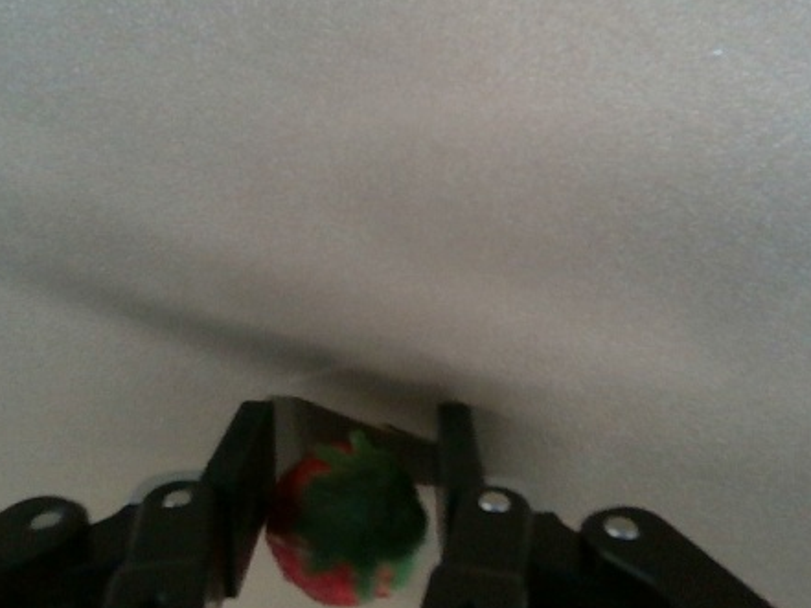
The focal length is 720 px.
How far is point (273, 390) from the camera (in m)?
0.16
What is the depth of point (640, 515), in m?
0.11
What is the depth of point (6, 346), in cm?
16.3
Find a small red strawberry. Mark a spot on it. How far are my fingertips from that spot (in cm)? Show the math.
Where the fingertips would meet: pixel (350, 471), depth ≈ 16.4 cm
Small red strawberry: pixel (346, 520), depth ≈ 13.6 cm
Ahead = object depth - fingertip depth = 13.6 - 16.4 = -2.8 cm
Right of the fingertips ≈ 0.1 cm
Down from the fingertips ≈ -0.1 cm
Distance = √(ahead² + right² + down²) = √((-2.8)² + 0.1² + (-0.1)²) = 2.8 cm
